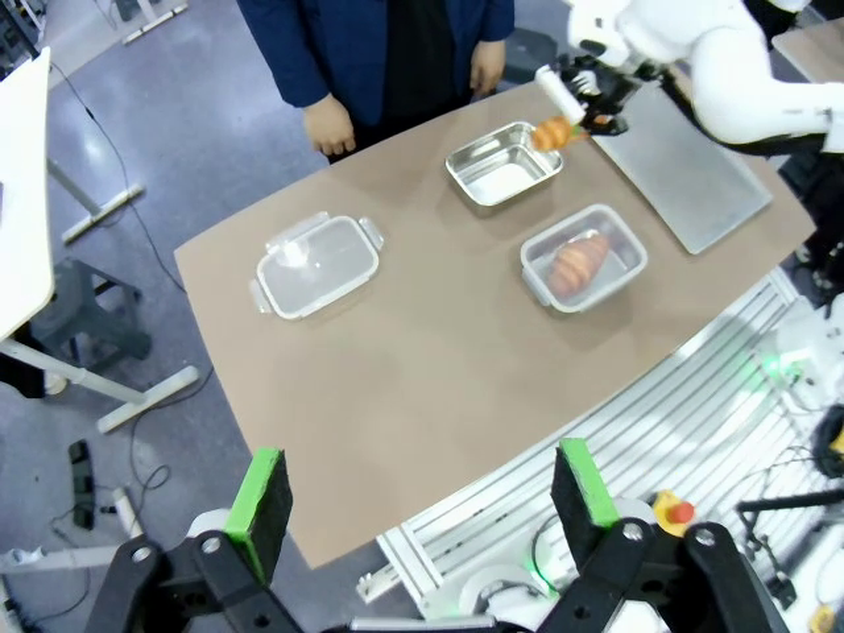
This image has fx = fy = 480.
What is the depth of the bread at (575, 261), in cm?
75.3
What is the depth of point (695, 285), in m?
0.75
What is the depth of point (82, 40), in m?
2.43
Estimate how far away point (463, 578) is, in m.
0.73
